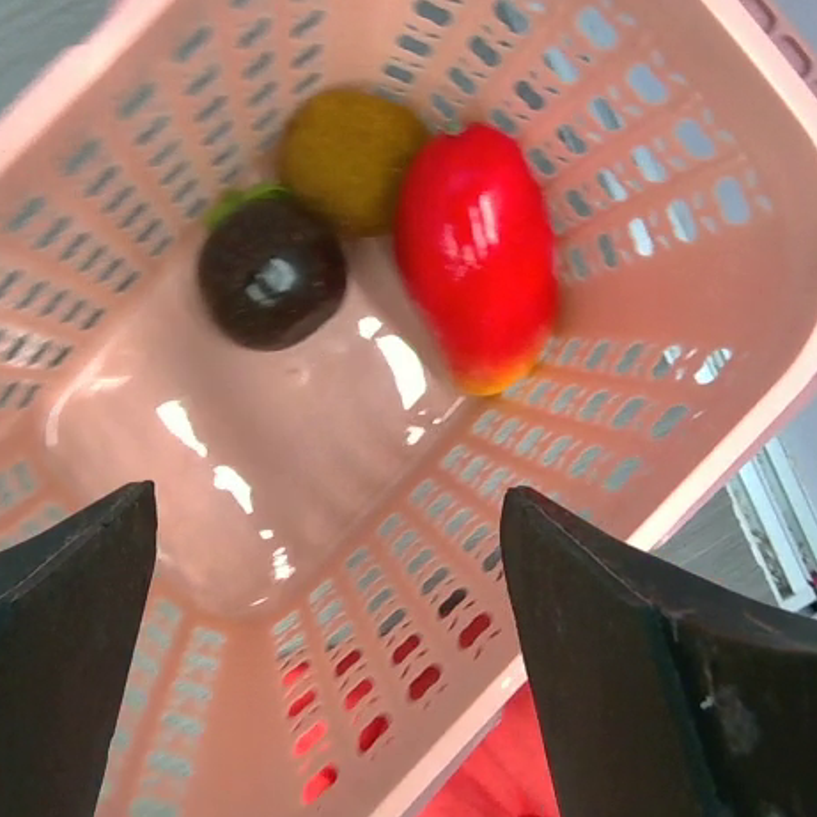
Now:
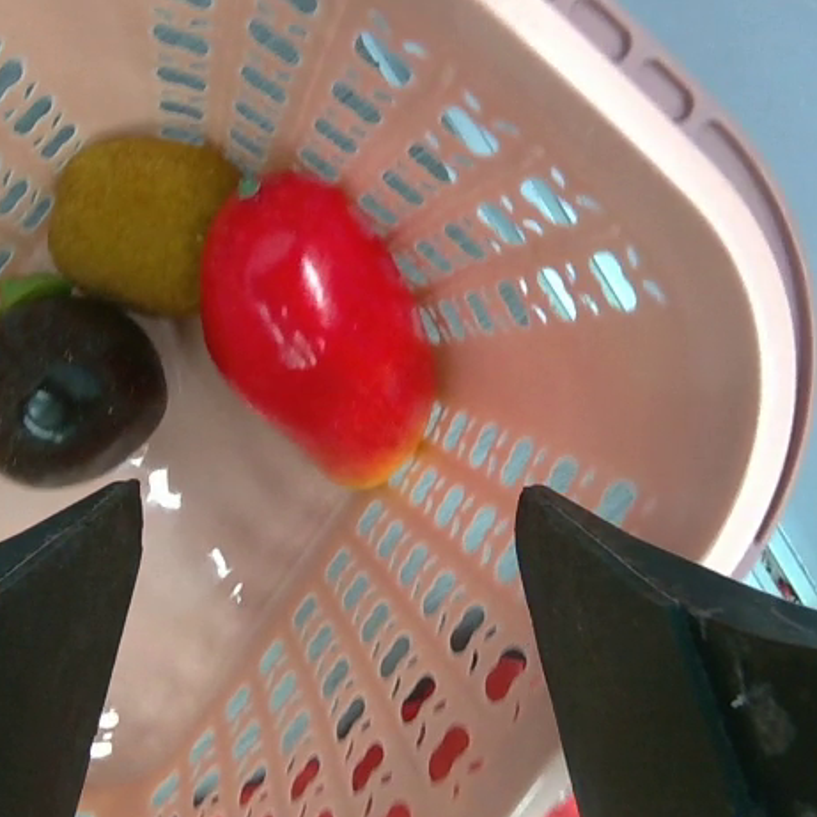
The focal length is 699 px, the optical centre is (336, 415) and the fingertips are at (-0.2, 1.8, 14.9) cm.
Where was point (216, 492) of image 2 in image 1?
[365, 382]
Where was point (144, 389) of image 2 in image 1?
[331, 283]
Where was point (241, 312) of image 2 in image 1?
[429, 222]
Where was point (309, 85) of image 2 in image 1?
[524, 52]
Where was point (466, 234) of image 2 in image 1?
[615, 177]
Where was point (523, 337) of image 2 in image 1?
[645, 264]
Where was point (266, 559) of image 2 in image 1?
[394, 446]
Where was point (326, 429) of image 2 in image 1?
[466, 338]
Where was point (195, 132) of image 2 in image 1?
[400, 94]
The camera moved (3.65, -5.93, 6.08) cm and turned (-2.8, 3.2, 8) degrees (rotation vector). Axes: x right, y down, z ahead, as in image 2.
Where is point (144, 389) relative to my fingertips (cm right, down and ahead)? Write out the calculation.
Same point in image 1: (331, 283)
Lens distortion: small
With the camera's turn undone = (331, 283) rotated by (2.8, -3.2, -8) degrees = (271, 252)
Parallax in y = 252 - 389 = -137 px
Pixels from centre = 252 - 415 = -163 px
Depth = (focal length · move down - pixels from centre · move ahead) / parallax = (699 · (-5.93) - (-163) · 6.08) / (-137) = (-4145.07 - (-991.04)) / (-137) = -3154.03 / (-137) = 23.0 cm
Right of the camera = (x - centre x) · depth / focal length = (144 - 336) · 23.0 / 699 = -6.3 cm
Down from the camera = (y - centre y) · depth / focal length = (389 - 415) · 23.0 / 699 = -0.9 cm
From the fingertips = (right, down, depth) - fingertips = (-6.3, -0.9, 23.0) - (-0.2, 1.8, 14.9) = (-6.1, -2.7, 8.1) cm
Between the fingers? no
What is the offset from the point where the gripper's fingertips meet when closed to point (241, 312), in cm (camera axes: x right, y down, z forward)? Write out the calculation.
Same point in image 1: (429, 222)
Lens distortion: small
With the camera's turn undone = (429, 222) rotated by (2.8, -3.2, -8) degrees = (360, 177)
Parallax in y = 177 - 312 = -135 px
Pixels from centre = 177 - 415 = -238 px
Depth = (focal length · move down - pixels from centre · move ahead) / parallax = (699 · (-5.93) - (-238) · 6.08) / (-135) = (-4145.07 - (-1447.04)) / (-135) = -2698.03 / (-135) = 20.0 cm
Right of the camera = (x - centre x) · depth / focal length = (241 - 336) · 20.0 / 699 = -2.7 cm
Down from the camera = (y - centre y) · depth / focal length = (312 - 415) · 20.0 / 699 = -2.9 cm
From the fingertips = (right, down, depth) - fingertips = (-2.7, -2.9, 20.0) - (-0.2, 1.8, 14.9) = (-2.5, -4.7, 5.1) cm
Between the fingers? no
